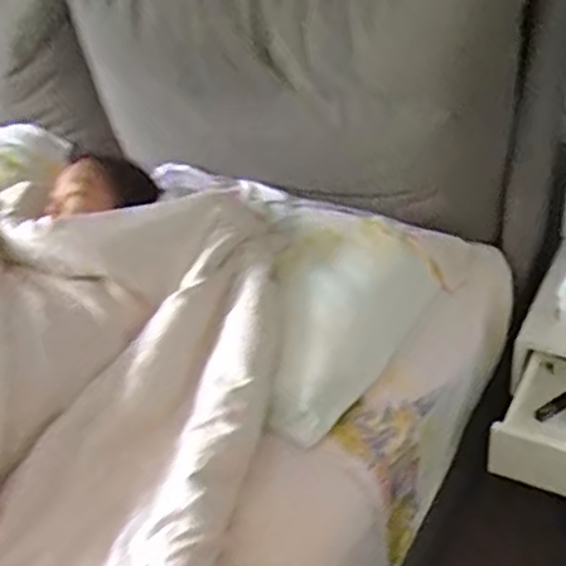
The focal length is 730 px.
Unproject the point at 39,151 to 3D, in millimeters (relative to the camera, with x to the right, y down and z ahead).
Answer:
(-497, -267, 1558)

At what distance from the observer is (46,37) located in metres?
1.393

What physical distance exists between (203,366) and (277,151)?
45.0 centimetres

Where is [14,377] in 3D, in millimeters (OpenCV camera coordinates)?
(-367, 131, 1022)

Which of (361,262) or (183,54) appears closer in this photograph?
(361,262)

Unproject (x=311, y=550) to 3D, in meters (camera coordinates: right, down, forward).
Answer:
(0.035, 0.329, 0.884)

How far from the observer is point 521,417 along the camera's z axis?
114.8cm

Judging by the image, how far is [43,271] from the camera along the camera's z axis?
1115 millimetres

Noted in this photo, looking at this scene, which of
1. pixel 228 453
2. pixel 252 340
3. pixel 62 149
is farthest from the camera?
pixel 62 149

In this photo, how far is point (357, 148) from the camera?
1246 mm

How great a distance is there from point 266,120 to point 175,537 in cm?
74.4

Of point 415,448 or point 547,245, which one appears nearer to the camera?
point 415,448

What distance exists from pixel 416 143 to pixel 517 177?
0.189 metres

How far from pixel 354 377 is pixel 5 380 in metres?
0.481

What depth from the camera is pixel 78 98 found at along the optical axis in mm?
1514

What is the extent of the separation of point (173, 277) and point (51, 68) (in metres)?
0.571

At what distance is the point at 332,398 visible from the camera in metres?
1.018

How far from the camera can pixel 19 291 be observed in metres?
1.088

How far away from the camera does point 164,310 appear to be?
109.9cm

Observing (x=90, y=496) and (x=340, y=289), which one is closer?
(x=90, y=496)

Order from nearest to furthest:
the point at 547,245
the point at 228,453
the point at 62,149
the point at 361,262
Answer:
the point at 228,453 → the point at 361,262 → the point at 547,245 → the point at 62,149

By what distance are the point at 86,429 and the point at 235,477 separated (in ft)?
0.773

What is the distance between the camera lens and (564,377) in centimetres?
123.8
